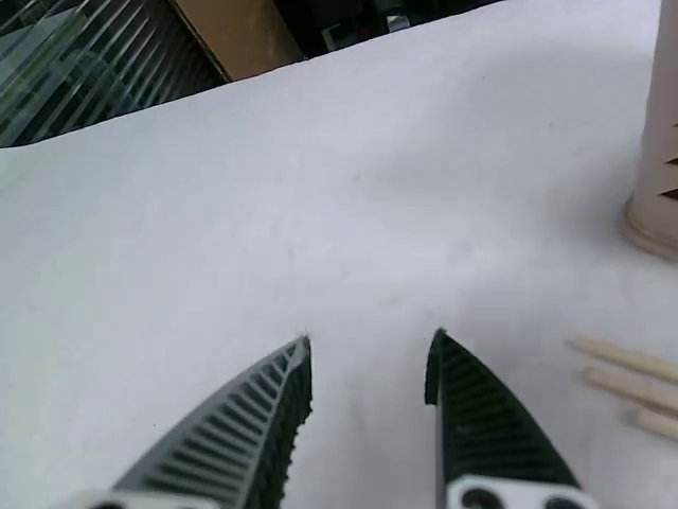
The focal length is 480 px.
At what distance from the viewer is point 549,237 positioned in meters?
0.211

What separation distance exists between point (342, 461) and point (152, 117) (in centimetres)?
36.7

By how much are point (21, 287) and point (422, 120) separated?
12.30 inches

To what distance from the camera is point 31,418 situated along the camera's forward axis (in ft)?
0.884

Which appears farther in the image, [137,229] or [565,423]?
[137,229]

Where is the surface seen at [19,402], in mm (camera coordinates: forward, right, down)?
(281, -187, 86)

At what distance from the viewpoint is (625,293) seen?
7.23 inches

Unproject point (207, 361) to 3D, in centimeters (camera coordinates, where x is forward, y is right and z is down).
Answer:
(24.4, -6.6, 5.4)

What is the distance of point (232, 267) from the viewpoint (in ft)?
0.912

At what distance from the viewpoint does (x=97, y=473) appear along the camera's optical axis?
0.754 feet

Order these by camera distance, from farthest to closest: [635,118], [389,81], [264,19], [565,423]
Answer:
[264,19]
[389,81]
[635,118]
[565,423]

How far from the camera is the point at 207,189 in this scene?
1.102 feet

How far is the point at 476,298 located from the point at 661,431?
79mm

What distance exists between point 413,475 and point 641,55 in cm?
24.2

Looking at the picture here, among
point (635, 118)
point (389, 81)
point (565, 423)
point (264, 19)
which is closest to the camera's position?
point (565, 423)

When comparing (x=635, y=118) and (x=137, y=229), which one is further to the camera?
(x=137, y=229)

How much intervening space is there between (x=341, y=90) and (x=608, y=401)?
26.3 cm

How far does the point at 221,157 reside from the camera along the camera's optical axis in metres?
0.353

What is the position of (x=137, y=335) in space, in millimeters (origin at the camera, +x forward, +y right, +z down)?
(275, -115, 46)

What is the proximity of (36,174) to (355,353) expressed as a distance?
0.424 meters

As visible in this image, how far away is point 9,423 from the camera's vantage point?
27.4 centimetres

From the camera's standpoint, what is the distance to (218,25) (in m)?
0.888

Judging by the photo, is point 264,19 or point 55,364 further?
point 264,19
